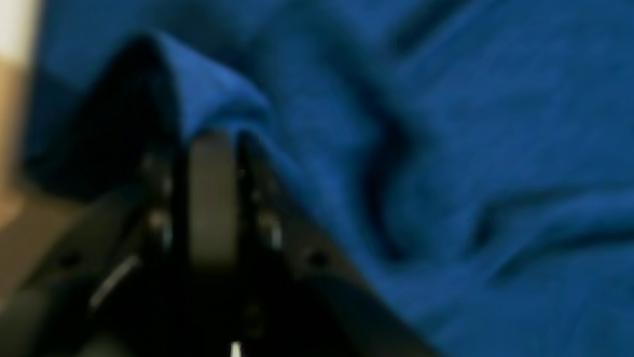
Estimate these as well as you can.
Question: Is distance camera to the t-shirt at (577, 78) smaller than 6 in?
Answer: No

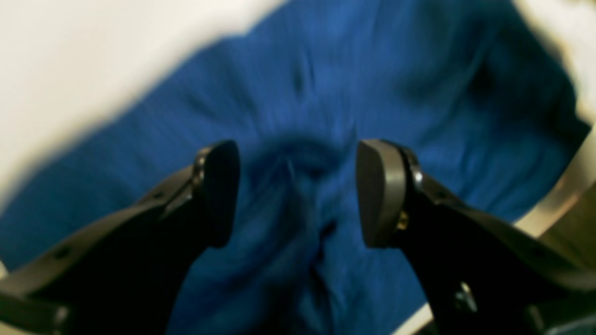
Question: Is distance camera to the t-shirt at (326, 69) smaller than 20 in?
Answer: Yes

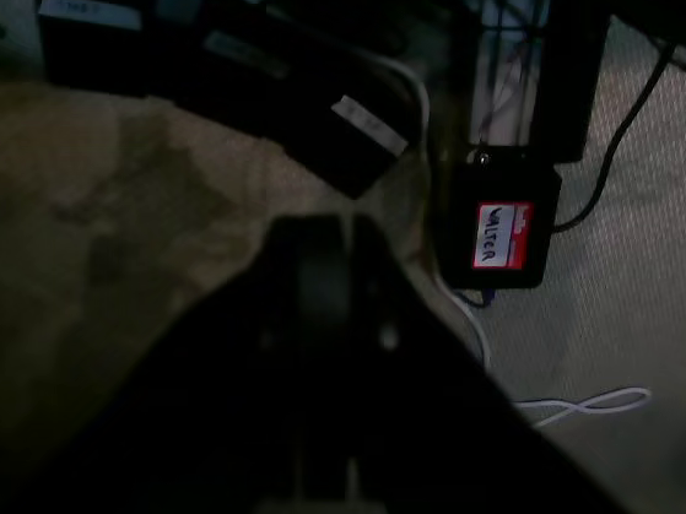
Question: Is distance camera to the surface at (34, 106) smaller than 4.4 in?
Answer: No

